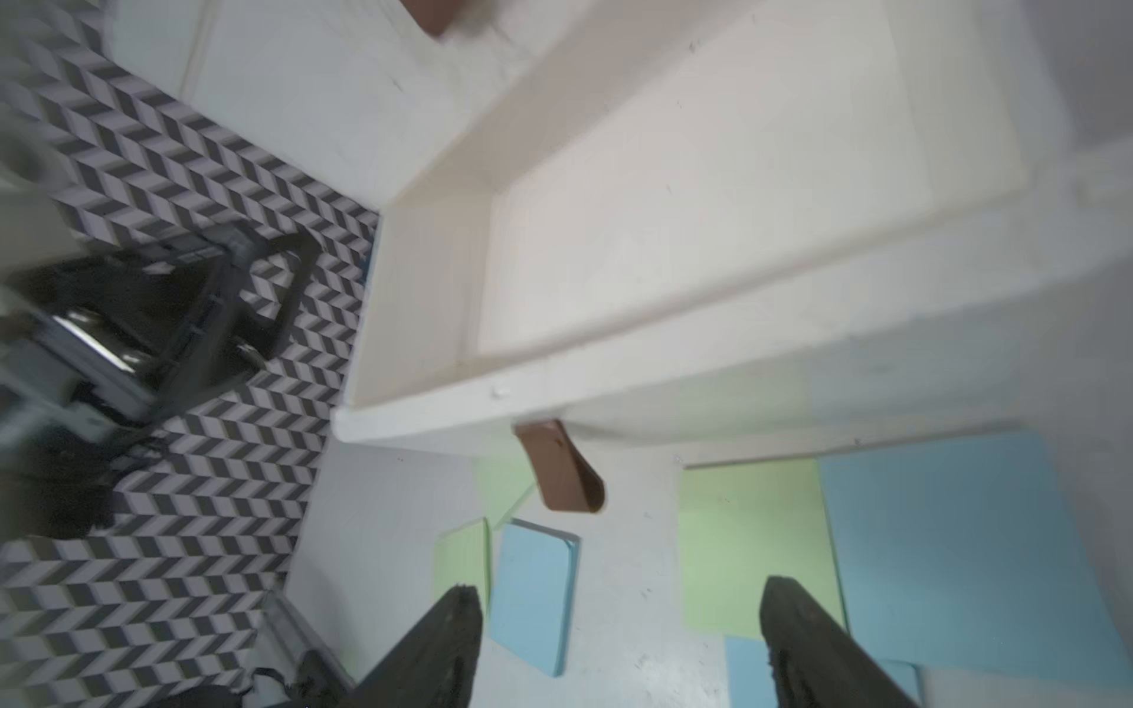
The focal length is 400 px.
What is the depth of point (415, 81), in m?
0.157
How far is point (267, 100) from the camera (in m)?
0.164
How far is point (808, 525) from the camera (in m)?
0.184
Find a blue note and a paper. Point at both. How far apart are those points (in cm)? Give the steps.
Blue note: at (533, 593), depth ≈ 27.4 cm
Paper: at (753, 532), depth ≈ 19.7 cm
Difference across the image ≈ 13.8 cm
Depth difference = 27.4 - 19.7 = 7.7 cm
Total distance = sqrt(difference across the image^2 + depth difference^2) = sqrt(13.8^2 + 7.7^2) = 15.8 cm
